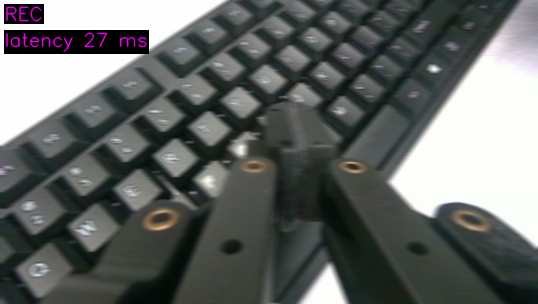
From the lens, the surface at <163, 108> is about 121 millimeters away.
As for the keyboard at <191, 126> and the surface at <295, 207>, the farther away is the keyboard at <191, 126>.
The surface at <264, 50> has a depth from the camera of 139 millimeters.
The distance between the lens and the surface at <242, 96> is 128 millimeters.
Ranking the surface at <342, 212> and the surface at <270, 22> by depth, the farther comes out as the surface at <270, 22>.
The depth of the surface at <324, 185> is 81 millimeters.
